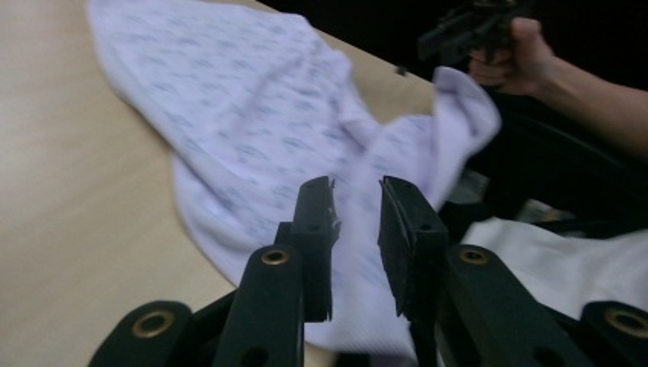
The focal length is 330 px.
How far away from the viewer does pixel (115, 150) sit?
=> From where the picture was taken, pixel (115, 150) is about 0.26 metres away.
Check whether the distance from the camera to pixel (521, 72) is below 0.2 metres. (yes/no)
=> No
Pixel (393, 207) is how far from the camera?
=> In this image, the depth of pixel (393, 207) is roughly 0.09 metres.
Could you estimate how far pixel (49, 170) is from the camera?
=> In camera coordinates, pixel (49, 170) has a depth of 0.23 metres.
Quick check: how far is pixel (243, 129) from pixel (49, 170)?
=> The estimated distance from pixel (49, 170) to pixel (243, 129) is 0.16 metres.
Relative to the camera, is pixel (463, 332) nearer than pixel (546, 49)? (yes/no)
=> Yes
